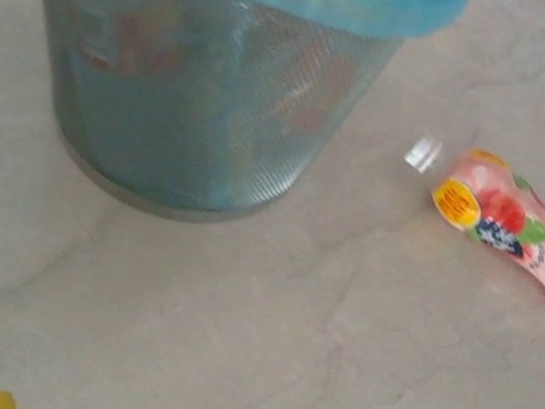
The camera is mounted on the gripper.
Taking depth into account, the pink bottle seen at (530, 246) and the table seen at (268, 348) are 0.229 metres apart.
Comparing how far the bin seen at (193, 93) and the table seen at (268, 348) are from the camera, the farther is the table.
Between point (216, 300) and point (363, 223), the object deeper in the scene is point (363, 223).
Along the camera's viewing axis, the pink bottle seen at (530, 246) is 0.466 metres out.
Point (517, 324) lies at roughly 0.480 metres from the camera.
The camera's distance to point (367, 325) comes out to 0.437 metres.
The depth of point (384, 9) is 0.243 metres.
Of point (379, 57) and point (520, 149), the camera is closer to point (379, 57).
